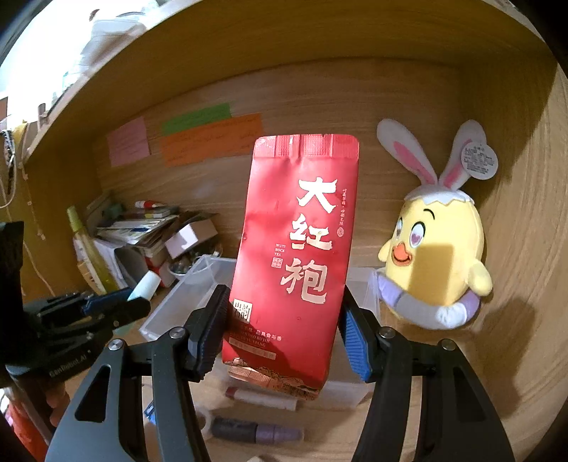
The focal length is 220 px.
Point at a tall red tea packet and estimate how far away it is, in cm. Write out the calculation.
Location: (288, 283)
Edge pixels: (239, 252), (346, 270)
Span in pixels = √((346 - 239)² + (270 - 252)²) = 109 px
Physical span ≈ 5.2 cm
Depth = focal length × physical span / span in pixels = 220 × 5.2 / 109 = 10.5 cm
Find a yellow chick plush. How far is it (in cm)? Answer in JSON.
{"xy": [432, 252], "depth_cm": 19.3}
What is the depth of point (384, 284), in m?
0.234
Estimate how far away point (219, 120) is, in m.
0.308
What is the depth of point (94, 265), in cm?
30.9
